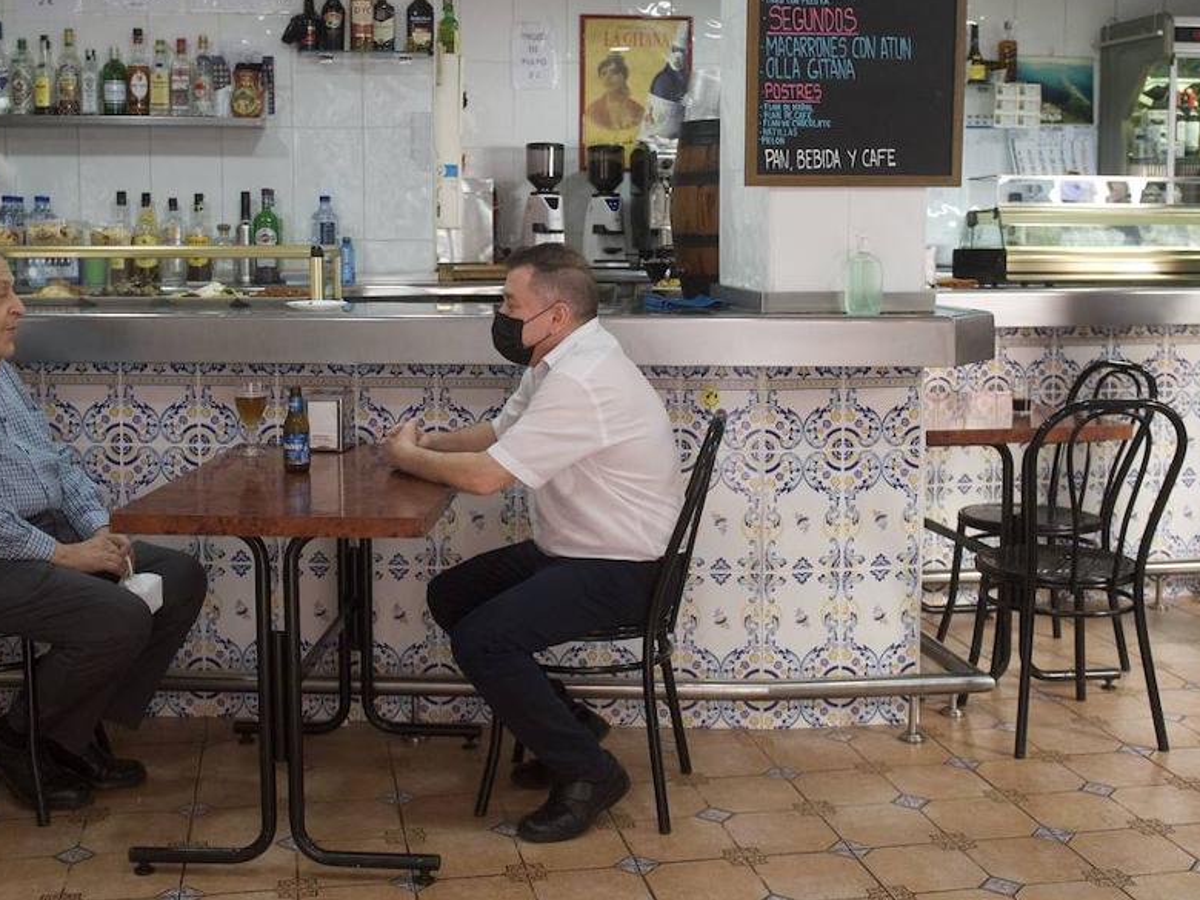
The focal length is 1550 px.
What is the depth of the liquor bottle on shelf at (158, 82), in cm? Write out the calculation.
Edges: (160, 38), (159, 115)
Real size ≈ 30.8 cm
Size in pixels = sqrt((160 - 159)^2 + (115 - 38)^2) = 77 px
Depth = focal length * real size / size in pixels = 1550 * 30.8 / 77 = 620.0 cm
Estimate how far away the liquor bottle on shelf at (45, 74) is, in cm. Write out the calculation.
Edges: (43, 33), (45, 114)
Real size ≈ 32.0 cm
Size in pixels = sqrt((45 - 43)^2 + (114 - 33)^2) = 81 px
Depth = focal length * real size / size in pixels = 1550 * 32.0 / 81 = 612.3 cm
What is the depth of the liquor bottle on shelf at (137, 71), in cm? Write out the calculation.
Edges: (138, 26), (138, 115)
Real size ≈ 35.4 cm
Size in pixels = 115 - 26 = 89 px
Depth = focal length * real size / size in pixels = 1550 * 35.4 / 89 = 616.5 cm
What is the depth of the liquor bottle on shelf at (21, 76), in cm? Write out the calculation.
Edges: (21, 37), (21, 114)
Real size ≈ 30.8 cm
Size in pixels = 114 - 37 = 77 px
Depth = focal length * real size / size in pixels = 1550 * 30.8 / 77 = 620.0 cm
